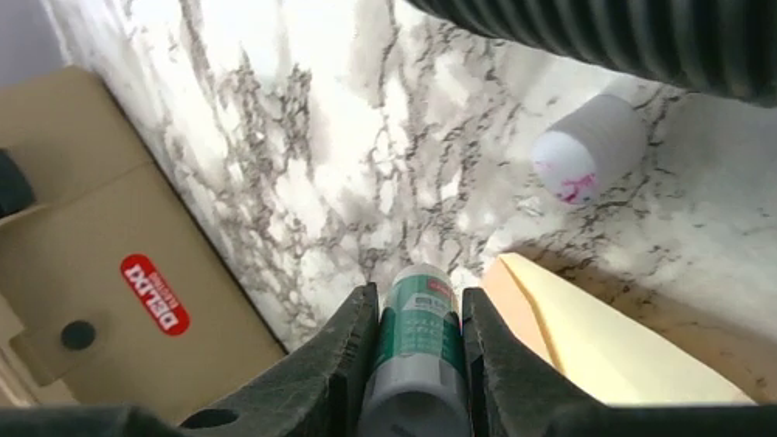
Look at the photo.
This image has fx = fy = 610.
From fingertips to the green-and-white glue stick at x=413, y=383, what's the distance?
4.3 centimeters
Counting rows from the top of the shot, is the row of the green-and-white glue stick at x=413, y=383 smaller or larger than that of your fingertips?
larger
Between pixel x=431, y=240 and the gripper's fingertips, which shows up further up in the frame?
pixel x=431, y=240
